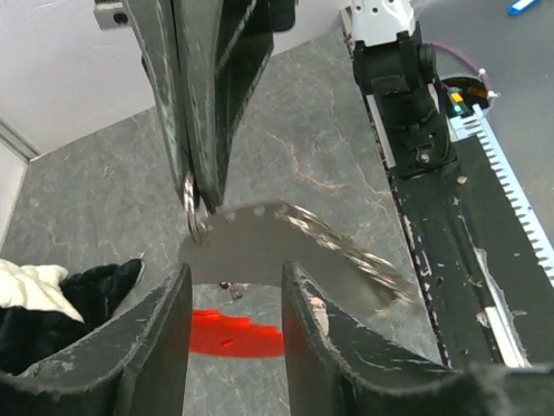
In this photo, of the spot at pixel (x=280, y=84) and the spot at pixel (x=210, y=133), the one closer to the camera is the spot at pixel (x=210, y=133).
In this photo, of the spot at pixel (x=211, y=358) and the spot at pixel (x=147, y=239), the one closer to the camera is the spot at pixel (x=211, y=358).
In this photo, of the spot at pixel (x=29, y=200) and the spot at pixel (x=302, y=185), the one closer to the camera is the spot at pixel (x=302, y=185).
From where the picture was taken, the spot at pixel (x=5, y=273) is about 58.7 centimeters away.
Going straight from the spot at pixel (x=210, y=133) to the spot at pixel (x=5, y=273) covers 56.8 centimeters.
The spot at pixel (x=147, y=239) lies at a distance from the spot at pixel (x=280, y=84) of about 34.0 centimeters.
